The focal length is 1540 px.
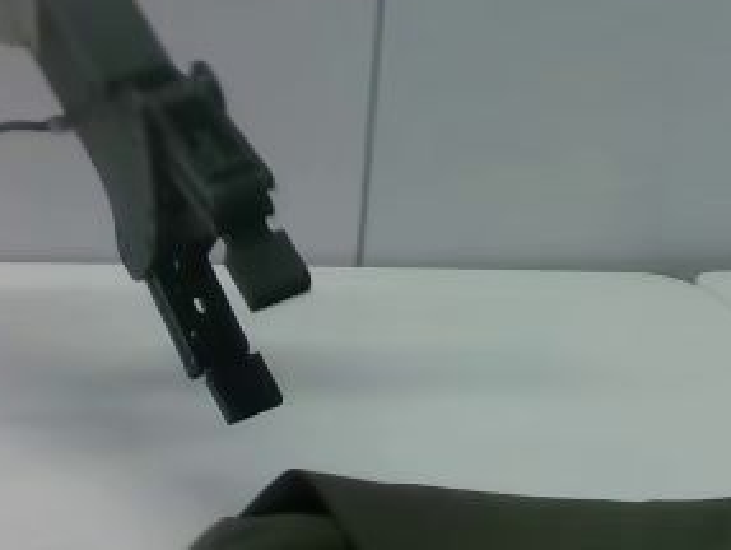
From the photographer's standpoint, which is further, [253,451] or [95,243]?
[95,243]

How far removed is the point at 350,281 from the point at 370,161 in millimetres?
74

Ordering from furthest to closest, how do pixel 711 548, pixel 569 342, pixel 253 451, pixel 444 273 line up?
1. pixel 444 273
2. pixel 569 342
3. pixel 253 451
4. pixel 711 548

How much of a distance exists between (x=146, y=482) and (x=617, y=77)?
475mm

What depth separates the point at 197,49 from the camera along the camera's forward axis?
844 millimetres

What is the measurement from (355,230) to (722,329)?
0.219 metres

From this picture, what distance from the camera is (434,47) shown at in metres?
0.886

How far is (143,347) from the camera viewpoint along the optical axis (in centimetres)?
71.6

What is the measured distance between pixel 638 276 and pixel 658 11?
162mm

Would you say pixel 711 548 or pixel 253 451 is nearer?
pixel 711 548

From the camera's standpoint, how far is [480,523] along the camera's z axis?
0.521 metres

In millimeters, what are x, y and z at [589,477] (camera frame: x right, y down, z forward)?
(89, 80, 606)

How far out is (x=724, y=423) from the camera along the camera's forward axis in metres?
0.682

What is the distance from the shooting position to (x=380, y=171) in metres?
0.897

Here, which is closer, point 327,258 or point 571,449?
point 571,449

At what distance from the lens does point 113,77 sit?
0.519 metres

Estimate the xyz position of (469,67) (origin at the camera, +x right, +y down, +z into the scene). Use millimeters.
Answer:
(61, -121, 897)

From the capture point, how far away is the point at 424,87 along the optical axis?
2.925 feet

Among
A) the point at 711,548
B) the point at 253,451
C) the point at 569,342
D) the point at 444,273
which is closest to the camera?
the point at 711,548

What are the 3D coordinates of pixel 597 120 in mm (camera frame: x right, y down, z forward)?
(141, -94, 933)

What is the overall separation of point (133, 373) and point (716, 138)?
0.447 meters

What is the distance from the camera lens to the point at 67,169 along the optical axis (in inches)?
32.96

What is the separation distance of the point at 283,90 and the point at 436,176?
0.107 m
